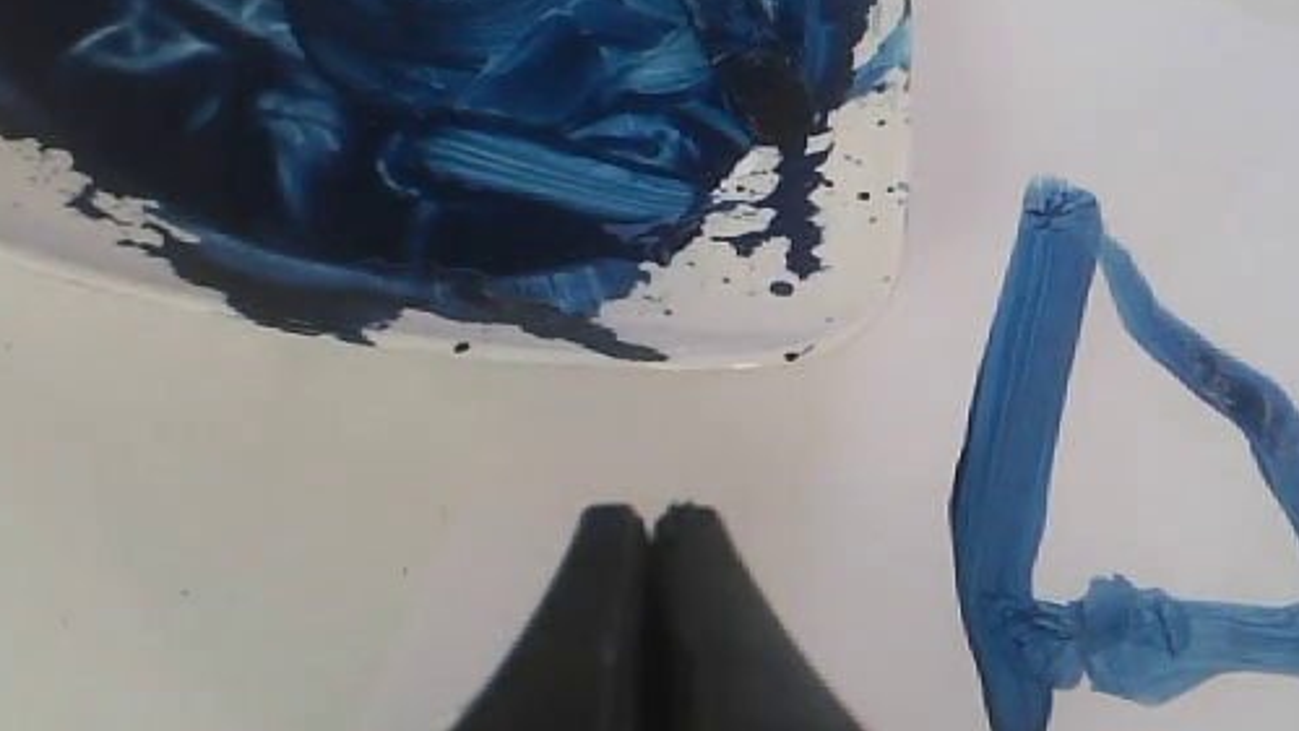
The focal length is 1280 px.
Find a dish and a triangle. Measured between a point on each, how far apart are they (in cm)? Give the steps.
Dish: pixel (847, 230), depth ≈ 28.6 cm
Triangle: pixel (1016, 448), depth ≈ 29.5 cm
Gap across the image ≈ 6.4 cm
Depth gap = 29.5 - 28.6 = 0.9 cm
Straight-line distance = sqrt(gap across the image^2 + depth gap^2) = sqrt(6.4^2 + 0.9^2) = 6.5 cm
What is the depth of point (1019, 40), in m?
0.35
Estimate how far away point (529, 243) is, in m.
0.28
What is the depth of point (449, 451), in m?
0.26
